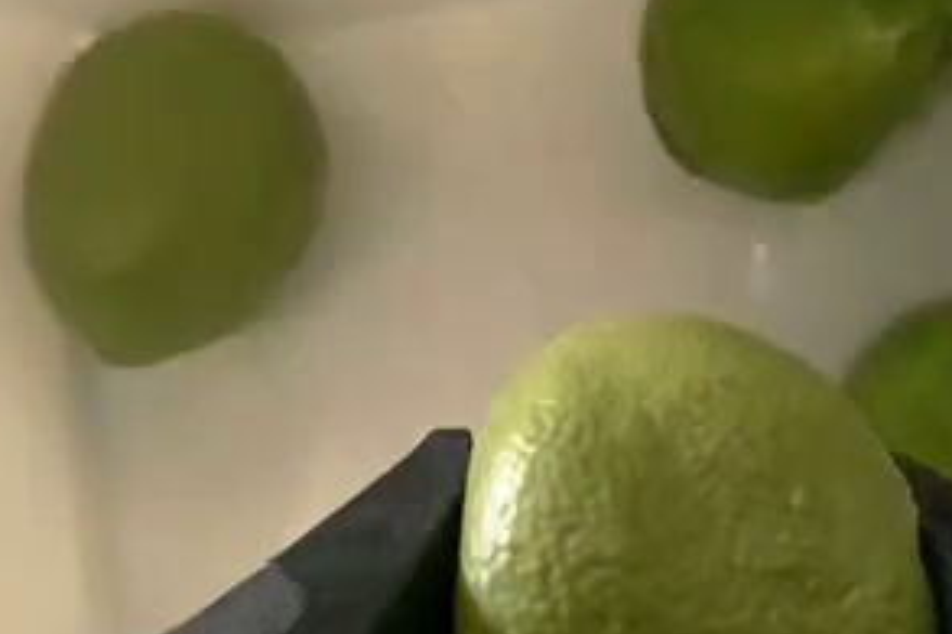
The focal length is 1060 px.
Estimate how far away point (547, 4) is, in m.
0.20
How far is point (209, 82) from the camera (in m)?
0.19
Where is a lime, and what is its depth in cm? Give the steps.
Pixel: (177, 147)
Edges: (48, 302), (285, 65)
Apparent span = √((285 − 48)² + (302 − 65)²) = 335 px
Physical span ≈ 6.1 cm
Depth = focal length × physical span / apparent span = 1060 × 6.1 / 335 = 19.3 cm
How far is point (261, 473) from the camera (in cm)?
20.8
